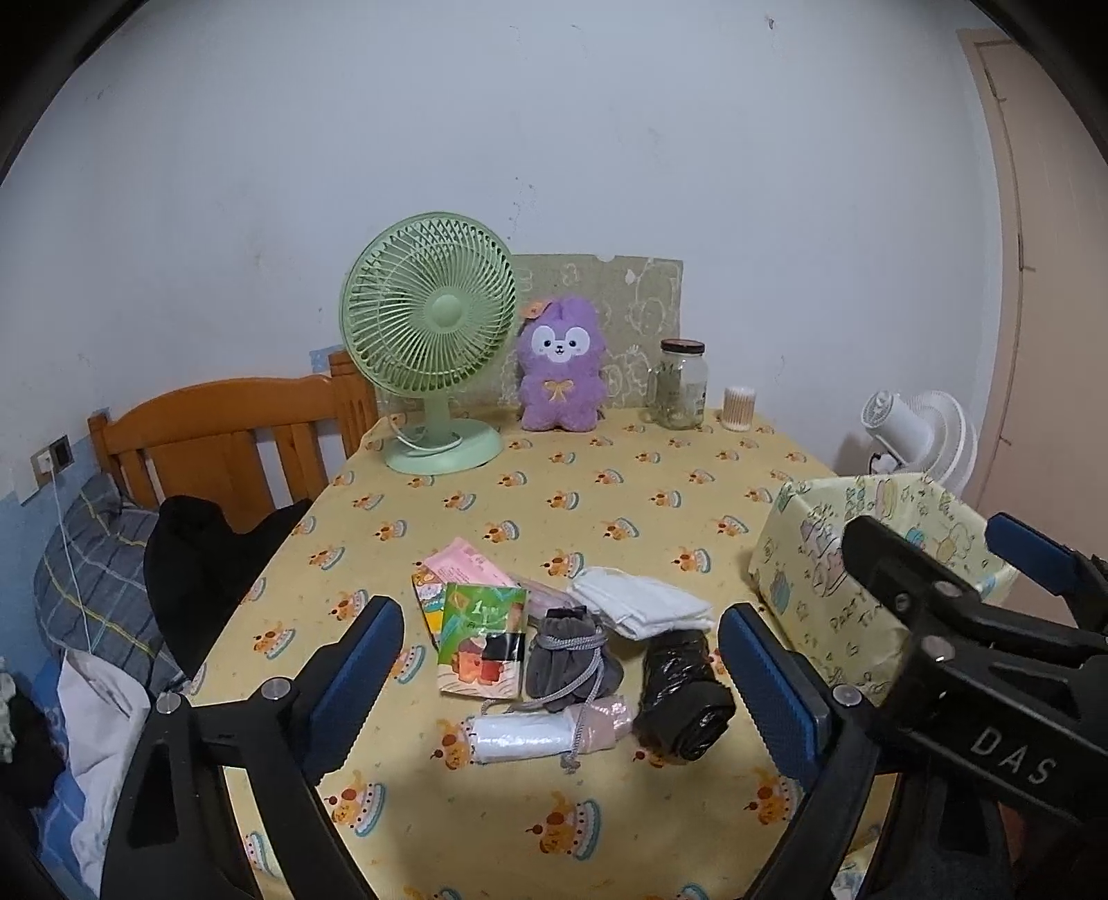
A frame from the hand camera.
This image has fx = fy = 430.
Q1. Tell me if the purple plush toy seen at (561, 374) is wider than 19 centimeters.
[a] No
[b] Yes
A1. [a] No

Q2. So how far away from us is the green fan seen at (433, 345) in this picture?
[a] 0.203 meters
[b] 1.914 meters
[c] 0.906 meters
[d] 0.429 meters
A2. [d] 0.429 meters

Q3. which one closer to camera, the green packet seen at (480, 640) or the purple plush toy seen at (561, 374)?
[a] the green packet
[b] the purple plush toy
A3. [a] the green packet

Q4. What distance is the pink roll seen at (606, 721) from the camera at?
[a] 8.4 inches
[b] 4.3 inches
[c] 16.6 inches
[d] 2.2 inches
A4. [a] 8.4 inches

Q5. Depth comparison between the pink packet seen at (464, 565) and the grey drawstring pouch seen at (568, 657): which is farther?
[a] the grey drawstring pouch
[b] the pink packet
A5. [b] the pink packet

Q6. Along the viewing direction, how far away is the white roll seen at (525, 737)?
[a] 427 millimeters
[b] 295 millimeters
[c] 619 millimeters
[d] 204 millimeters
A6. [d] 204 millimeters

